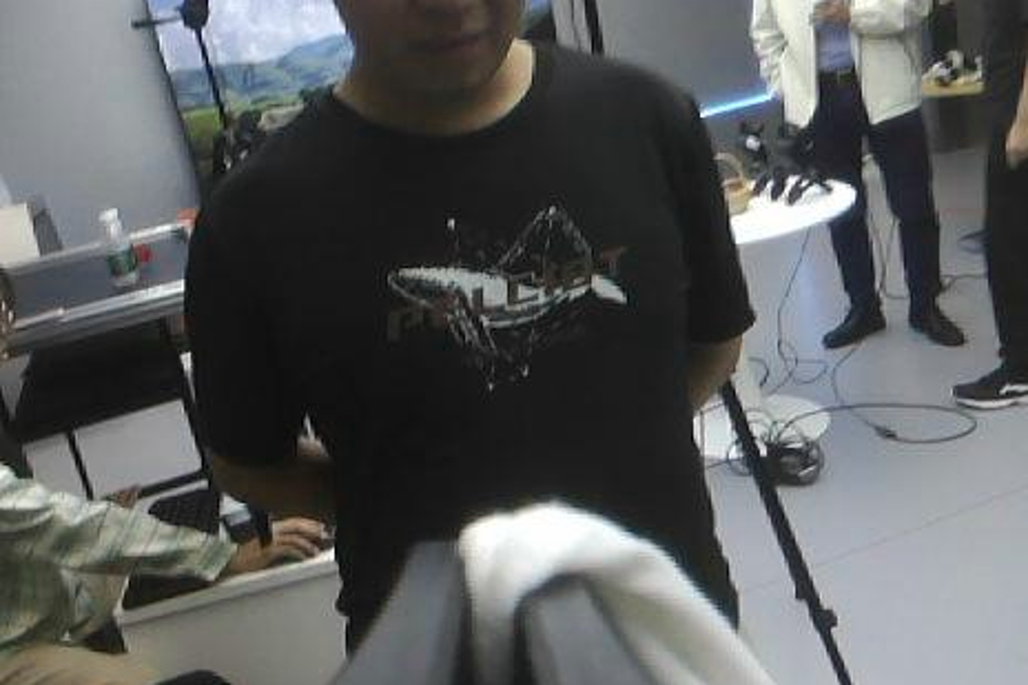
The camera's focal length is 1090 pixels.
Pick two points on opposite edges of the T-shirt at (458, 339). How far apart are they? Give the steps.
Real size ≈ 40.7 cm
Edges: (194, 355), (749, 322)
Size in pixels = sqrt((749 - 194)^2 + (355 - 322)^2) = 556 px
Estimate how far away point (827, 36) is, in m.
3.038
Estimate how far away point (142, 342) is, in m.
2.846
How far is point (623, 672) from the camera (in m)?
0.088
